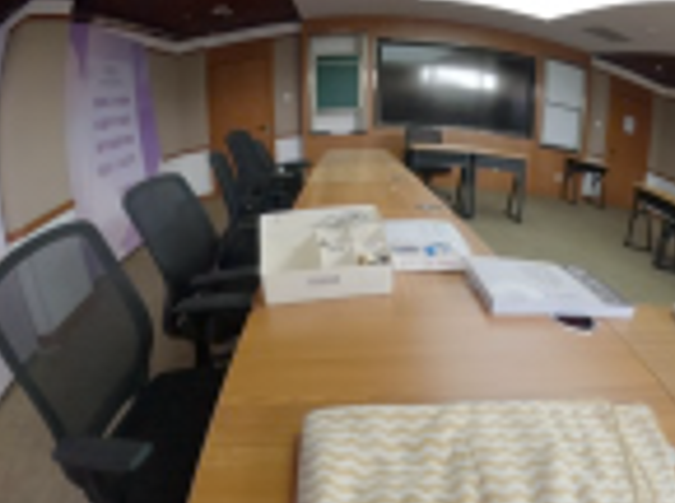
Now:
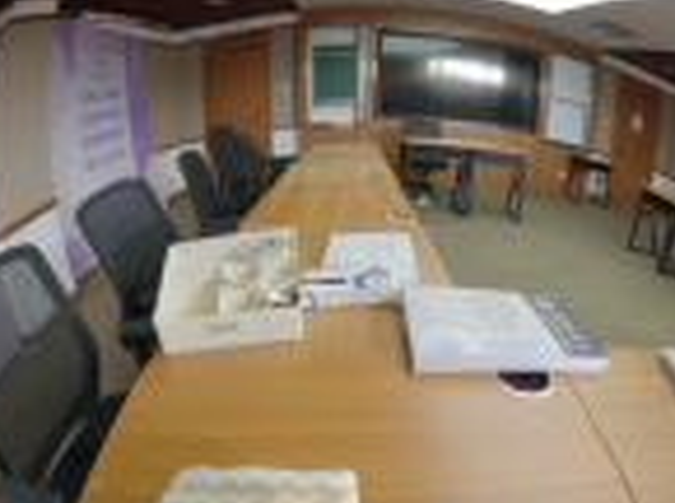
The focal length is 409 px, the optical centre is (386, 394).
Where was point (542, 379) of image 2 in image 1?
[587, 322]
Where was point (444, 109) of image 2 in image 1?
[441, 116]
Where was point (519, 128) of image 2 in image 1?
[514, 132]
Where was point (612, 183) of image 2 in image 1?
[606, 184]
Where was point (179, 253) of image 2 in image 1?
[270, 222]
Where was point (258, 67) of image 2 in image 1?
[260, 76]
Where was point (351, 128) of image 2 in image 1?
[353, 136]
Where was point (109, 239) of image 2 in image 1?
[154, 225]
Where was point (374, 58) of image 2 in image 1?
[374, 67]
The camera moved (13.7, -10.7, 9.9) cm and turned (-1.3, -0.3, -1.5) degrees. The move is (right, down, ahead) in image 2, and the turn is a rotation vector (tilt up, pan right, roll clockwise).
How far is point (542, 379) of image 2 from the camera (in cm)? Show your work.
Match in image 1: (587, 322)
Lens distortion: too large to triangulate
Depth ≈ 51.4 cm
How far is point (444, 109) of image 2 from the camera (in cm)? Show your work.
Match in image 1: (441, 116)
Lens distortion: too large to triangulate
Depth ≈ 445.9 cm
